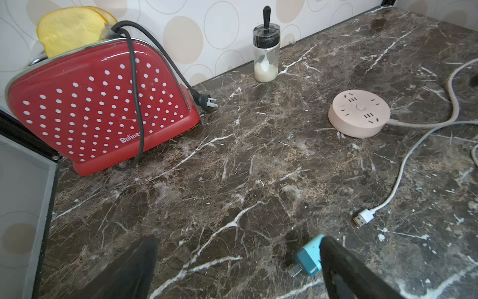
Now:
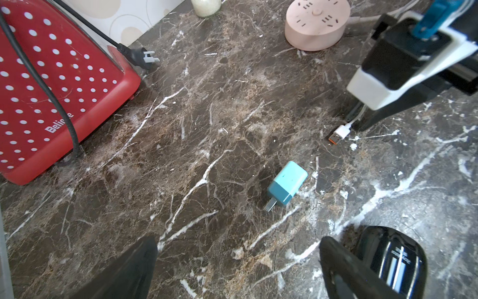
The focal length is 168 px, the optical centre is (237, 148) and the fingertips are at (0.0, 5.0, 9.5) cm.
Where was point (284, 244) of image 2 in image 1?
out of view
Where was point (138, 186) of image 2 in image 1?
[175, 209]
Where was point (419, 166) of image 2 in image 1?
[448, 280]
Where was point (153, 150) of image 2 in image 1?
[195, 180]
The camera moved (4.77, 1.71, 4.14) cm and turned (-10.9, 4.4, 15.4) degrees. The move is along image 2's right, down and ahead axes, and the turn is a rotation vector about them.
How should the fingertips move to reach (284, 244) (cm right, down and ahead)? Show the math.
Same point in image 1: out of view, so can't triangulate
Depth by eye ≈ 20.6 cm
Right of the camera ≈ 5.9 cm
Down from the camera ≈ 11.0 cm
Offset = (right, down, depth) - fingertips = (5.9, 11.0, 20.6) - (0.0, 5.0, 9.5) = (5.9, 6.0, 11.1) cm
If I closed now, would that point be between the fingertips? no
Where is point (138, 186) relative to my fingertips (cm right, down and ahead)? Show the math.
Same point in image 1: (175, 209)
Lens distortion: small
Corrected for the turn = (175, 209) rotated by (10.9, -4.4, -15.4) degrees = (178, 191)
Disparity in x = 178 - 138 = 40 px
Pixels from centre = 178 - 237 = -59 px
Depth = (focal length × move right - pixels from centre × move ahead) / disparity = (168 × 4.77 - (-59) × 4.14) / 40 = (801.36 - (-244.26)) / 40 = 1045.62 / 40 = 26.1 cm
Right of the camera ≈ -15.4 cm
Down from the camera ≈ 5.6 cm
Offset = (right, down, depth) - fingertips = (-15.4, 5.6, 26.1) - (0.0, 5.0, 9.5) = (-15.4, 0.6, 16.6) cm
If I closed now, would that point be between the fingertips? no
